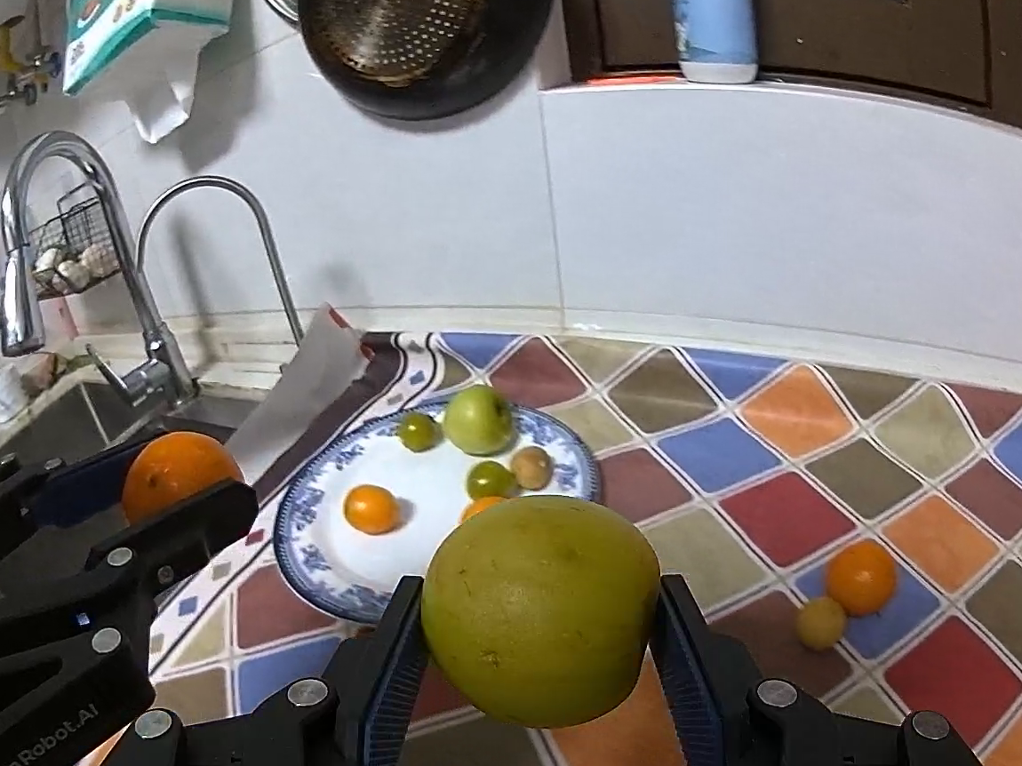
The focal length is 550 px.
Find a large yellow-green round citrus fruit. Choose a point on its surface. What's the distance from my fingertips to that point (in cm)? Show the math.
Where the fingertips would meet: pixel (545, 591), depth ≈ 12.9 cm
Large yellow-green round citrus fruit: pixel (540, 611), depth ≈ 9.0 cm
Forward = object depth - fingertip depth = 9.0 - 12.9 = -3.9 cm
Right of the fingertips ≈ -0.1 cm
Down from the fingertips ≈ -0.7 cm
Total distance = √(forward² + right² + down²) = √((-3.9)² + (-0.1)² + (-0.7)²) = 4.0 cm
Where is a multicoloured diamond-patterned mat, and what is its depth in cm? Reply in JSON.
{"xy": [934, 505], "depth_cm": 30.0}
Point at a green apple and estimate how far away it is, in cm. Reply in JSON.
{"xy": [478, 418], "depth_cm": 37.5}
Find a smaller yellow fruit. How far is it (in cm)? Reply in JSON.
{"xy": [820, 622], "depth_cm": 23.1}
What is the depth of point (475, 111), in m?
0.377
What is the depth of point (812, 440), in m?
0.372
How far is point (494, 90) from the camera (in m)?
0.355
